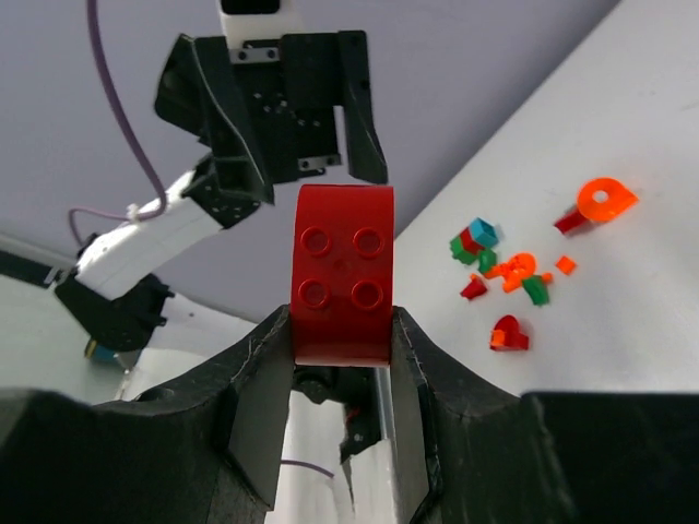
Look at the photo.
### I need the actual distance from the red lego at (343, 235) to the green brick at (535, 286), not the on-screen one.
40.1cm.

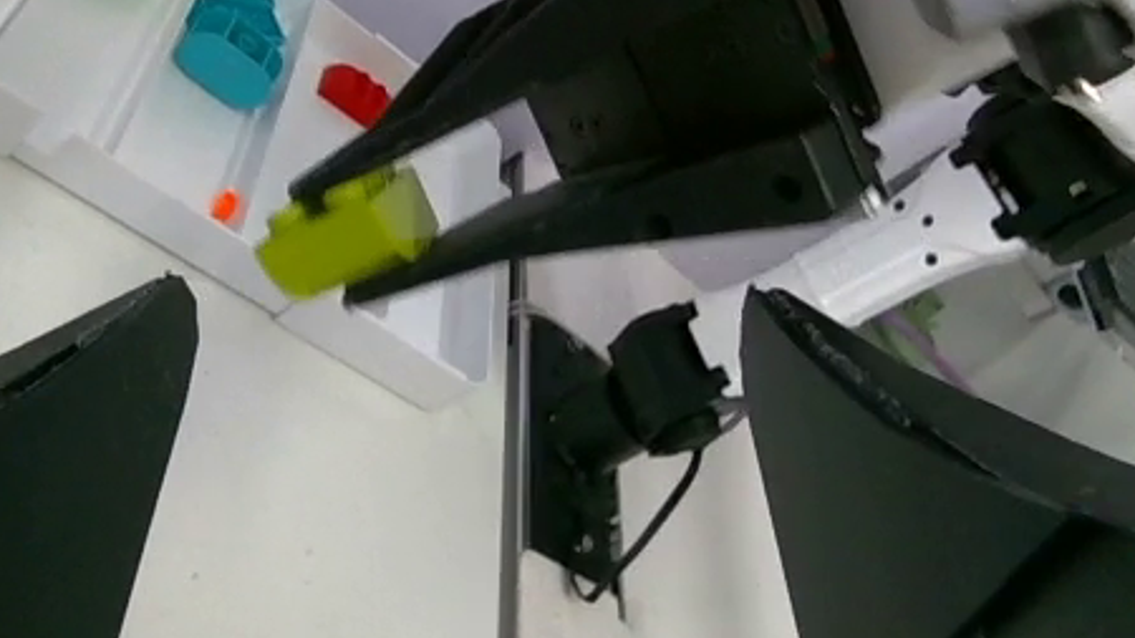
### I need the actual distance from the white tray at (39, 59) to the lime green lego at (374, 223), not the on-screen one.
39.9cm.

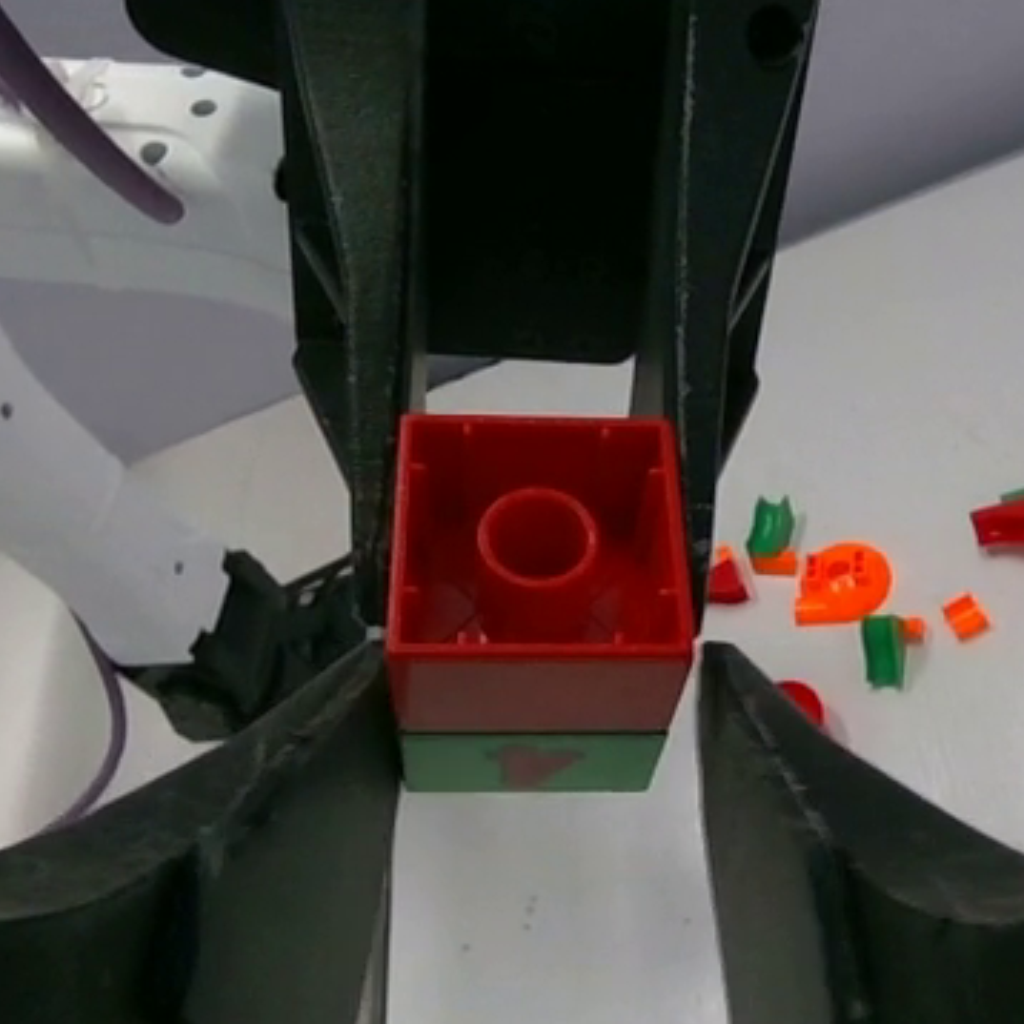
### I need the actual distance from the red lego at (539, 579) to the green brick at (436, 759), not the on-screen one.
2.8cm.

